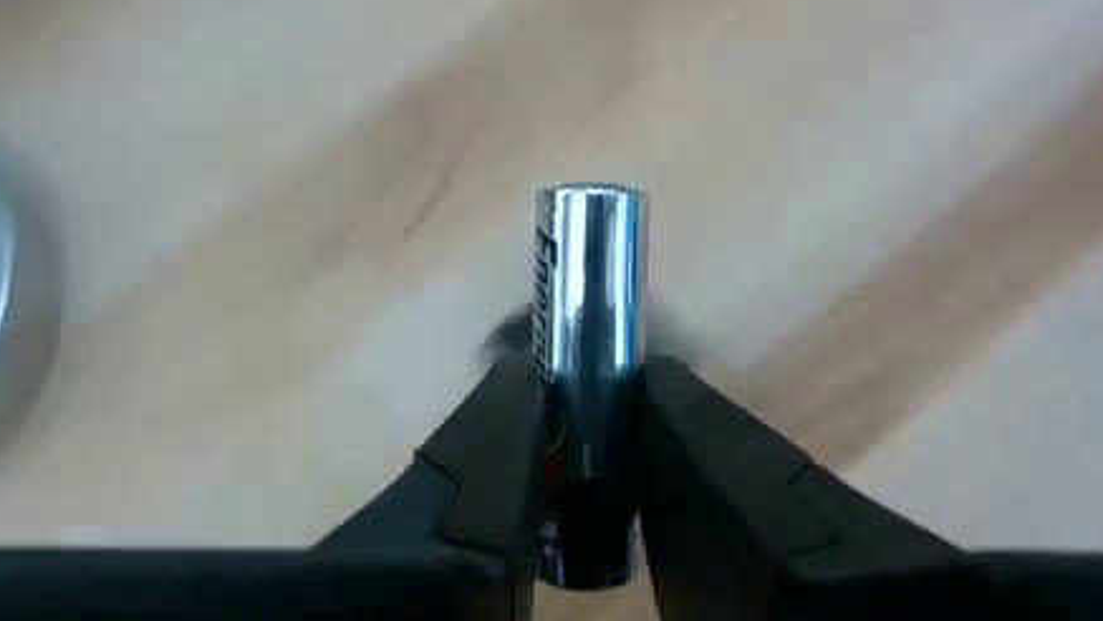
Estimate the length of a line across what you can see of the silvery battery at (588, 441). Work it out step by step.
True size ≈ 4.9 cm
Edges: (588, 185), (588, 589)
Size in the image = 589 - 185 = 404 px
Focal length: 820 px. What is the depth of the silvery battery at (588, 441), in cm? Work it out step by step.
Depth = focal length × true size / size in the image = 820 × 4.9 / 404 = 9.9 cm
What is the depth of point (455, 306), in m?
0.179
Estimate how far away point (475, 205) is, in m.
0.185
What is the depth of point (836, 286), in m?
0.179
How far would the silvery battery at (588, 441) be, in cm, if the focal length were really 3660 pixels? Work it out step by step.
Depth = focal length × true size / size in the image = 3660 × 4.9 / 404 = 44.4 cm
